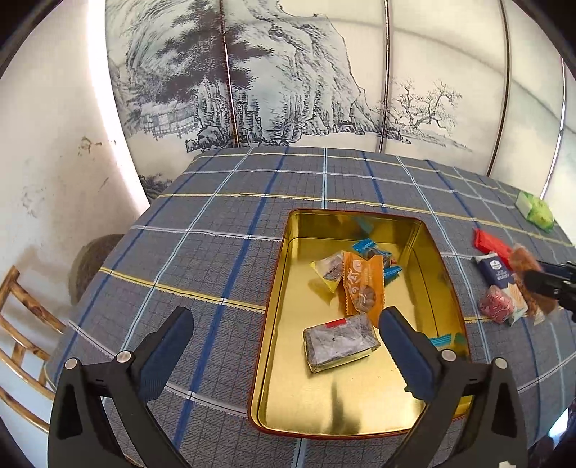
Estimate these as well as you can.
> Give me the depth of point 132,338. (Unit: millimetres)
193 millimetres.
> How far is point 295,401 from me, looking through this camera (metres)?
0.155 metres.
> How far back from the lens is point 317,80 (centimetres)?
52.9 centimetres.
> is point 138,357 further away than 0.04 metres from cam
Yes.
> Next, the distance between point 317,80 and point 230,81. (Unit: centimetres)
26.5 centimetres.
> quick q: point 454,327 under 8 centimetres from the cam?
No.
